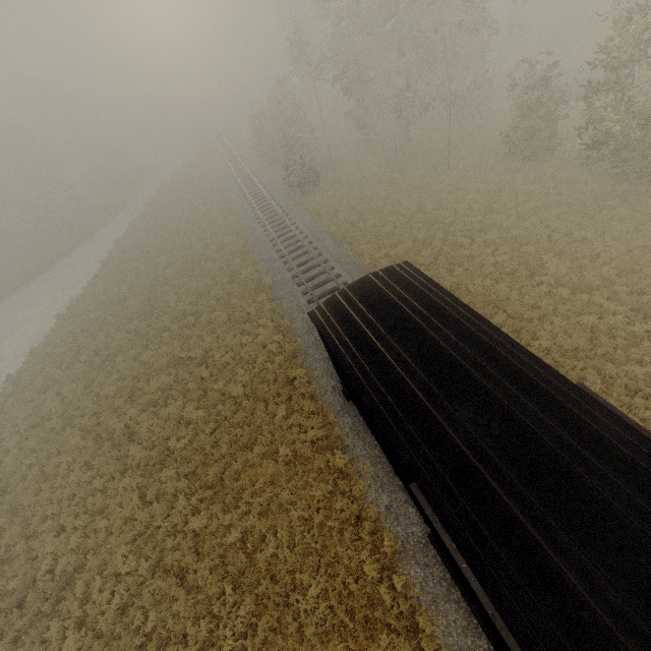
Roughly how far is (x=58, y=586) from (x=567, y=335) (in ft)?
68.8

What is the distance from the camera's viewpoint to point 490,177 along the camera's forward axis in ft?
72.0

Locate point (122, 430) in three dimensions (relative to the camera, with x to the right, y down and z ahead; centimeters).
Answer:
(-997, 517, 1598)

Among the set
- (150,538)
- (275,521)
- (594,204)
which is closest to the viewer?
(275,521)

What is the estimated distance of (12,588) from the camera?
12102mm

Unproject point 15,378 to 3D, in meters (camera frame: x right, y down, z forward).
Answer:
(-21.16, 3.65, 22.23)

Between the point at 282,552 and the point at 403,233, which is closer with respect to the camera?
the point at 282,552

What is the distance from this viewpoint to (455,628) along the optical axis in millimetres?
7785

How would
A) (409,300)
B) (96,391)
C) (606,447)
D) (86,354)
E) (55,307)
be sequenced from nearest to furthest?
(606,447), (409,300), (96,391), (86,354), (55,307)

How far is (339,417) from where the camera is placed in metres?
12.6

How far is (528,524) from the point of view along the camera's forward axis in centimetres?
463

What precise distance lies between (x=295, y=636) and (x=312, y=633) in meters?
0.68

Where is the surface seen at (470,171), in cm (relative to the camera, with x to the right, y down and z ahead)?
(1056, -1123, 2372)

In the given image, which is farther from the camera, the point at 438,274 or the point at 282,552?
the point at 438,274

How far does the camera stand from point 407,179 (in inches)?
1005

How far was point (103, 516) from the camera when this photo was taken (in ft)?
43.1

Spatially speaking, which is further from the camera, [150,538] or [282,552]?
[150,538]

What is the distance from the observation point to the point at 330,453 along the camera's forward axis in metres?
11.7
